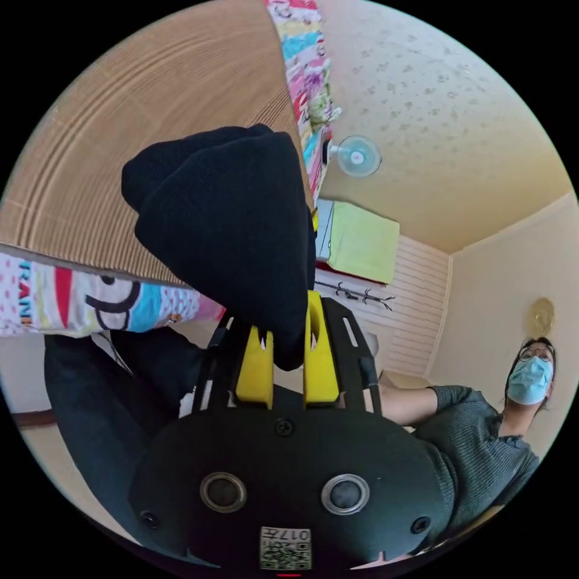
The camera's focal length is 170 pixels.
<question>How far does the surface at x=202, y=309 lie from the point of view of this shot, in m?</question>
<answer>~0.339 m</answer>
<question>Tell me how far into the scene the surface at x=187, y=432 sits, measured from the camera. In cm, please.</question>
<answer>~4.1 cm</answer>
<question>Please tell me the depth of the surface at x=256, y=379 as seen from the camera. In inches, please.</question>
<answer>~2.7 in</answer>
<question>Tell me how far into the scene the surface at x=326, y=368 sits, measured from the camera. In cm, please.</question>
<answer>~7.3 cm</answer>
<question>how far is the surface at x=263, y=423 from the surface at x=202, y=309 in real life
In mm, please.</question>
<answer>~343 mm</answer>
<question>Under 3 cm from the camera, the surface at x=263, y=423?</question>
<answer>no</answer>
